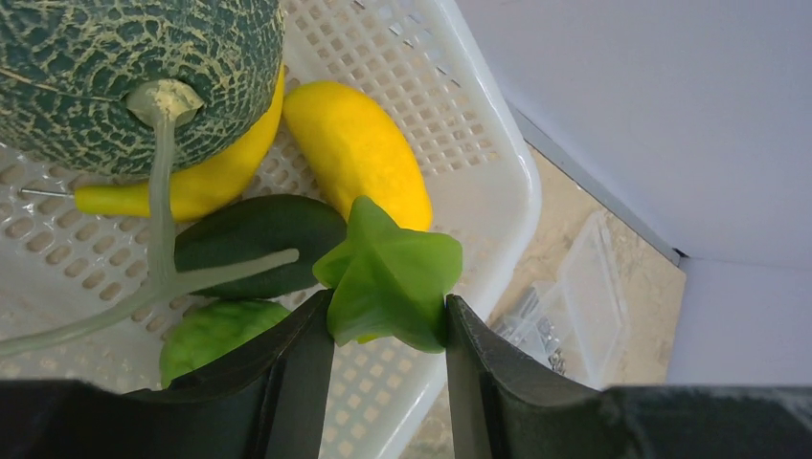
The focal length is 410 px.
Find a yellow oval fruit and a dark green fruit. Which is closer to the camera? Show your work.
Yellow oval fruit: pixel (353, 145), depth ≈ 23.6 cm
Dark green fruit: pixel (263, 225), depth ≈ 21.1 cm
Depths: 21.1 < 23.6
Closer to the camera: dark green fruit
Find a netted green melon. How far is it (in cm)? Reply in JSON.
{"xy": [85, 48], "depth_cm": 11.1}
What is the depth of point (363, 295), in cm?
12.7
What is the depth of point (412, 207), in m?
0.26
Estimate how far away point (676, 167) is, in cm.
45.2
